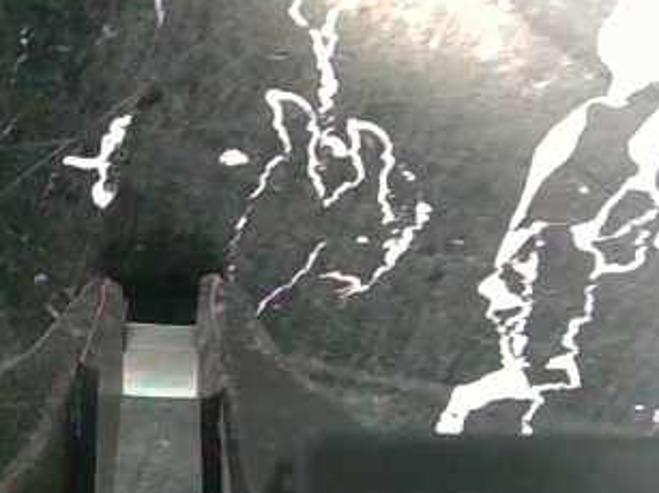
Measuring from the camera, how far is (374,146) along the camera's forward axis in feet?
0.466

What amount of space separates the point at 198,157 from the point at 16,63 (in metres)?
0.030

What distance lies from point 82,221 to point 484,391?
0.256 ft

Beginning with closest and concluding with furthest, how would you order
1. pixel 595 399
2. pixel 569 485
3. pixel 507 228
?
pixel 569 485 < pixel 507 228 < pixel 595 399

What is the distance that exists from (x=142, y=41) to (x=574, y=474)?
4.16 inches

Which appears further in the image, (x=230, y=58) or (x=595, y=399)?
(x=595, y=399)

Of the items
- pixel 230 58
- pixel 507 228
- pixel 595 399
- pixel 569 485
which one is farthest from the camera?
pixel 595 399

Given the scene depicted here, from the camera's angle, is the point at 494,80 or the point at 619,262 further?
the point at 619,262

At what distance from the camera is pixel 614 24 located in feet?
0.447

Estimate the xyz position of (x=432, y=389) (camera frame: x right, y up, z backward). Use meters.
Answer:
(0.018, -0.025, -0.171)

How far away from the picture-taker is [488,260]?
0.514 feet

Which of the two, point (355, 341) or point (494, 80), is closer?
point (494, 80)

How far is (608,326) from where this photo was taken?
0.168m

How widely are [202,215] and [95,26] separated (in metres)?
0.035

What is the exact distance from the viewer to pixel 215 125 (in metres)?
0.136

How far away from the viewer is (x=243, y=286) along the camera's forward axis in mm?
153

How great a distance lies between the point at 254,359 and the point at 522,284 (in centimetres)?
6.6

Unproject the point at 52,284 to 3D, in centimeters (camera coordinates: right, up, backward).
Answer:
(-4.5, -0.6, -14.8)

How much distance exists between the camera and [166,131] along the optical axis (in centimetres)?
13.6

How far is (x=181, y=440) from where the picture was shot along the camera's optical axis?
6.71 inches

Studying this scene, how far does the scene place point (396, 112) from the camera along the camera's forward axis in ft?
0.457

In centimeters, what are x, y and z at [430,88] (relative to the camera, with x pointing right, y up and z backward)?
(1.4, 2.3, -13.8)
